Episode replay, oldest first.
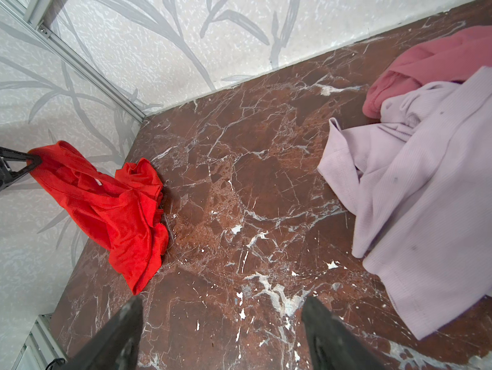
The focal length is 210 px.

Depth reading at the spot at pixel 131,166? 58.1 cm
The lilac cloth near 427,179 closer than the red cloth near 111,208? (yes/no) yes
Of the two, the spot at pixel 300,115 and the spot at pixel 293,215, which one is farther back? the spot at pixel 300,115
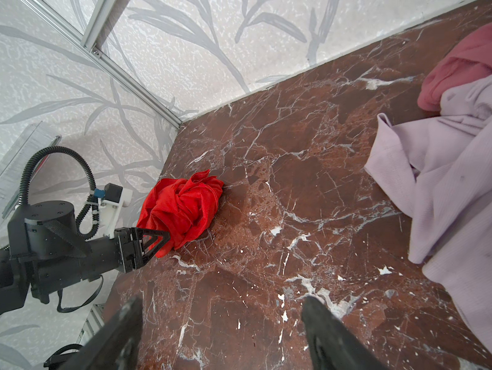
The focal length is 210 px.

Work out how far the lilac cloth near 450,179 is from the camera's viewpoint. 22.1 cm
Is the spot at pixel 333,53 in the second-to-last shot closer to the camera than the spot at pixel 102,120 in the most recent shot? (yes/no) yes
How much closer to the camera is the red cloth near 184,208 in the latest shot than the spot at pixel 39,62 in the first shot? 11.6 cm
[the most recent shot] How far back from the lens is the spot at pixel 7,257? 25.8 cm
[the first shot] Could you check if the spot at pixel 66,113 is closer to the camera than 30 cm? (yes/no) no
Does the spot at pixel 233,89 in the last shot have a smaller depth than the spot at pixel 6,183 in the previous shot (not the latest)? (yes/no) no
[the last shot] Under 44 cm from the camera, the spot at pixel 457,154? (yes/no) yes
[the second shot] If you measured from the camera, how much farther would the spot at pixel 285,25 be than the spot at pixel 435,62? 12.9 cm
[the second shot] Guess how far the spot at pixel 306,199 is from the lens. 37.3 cm
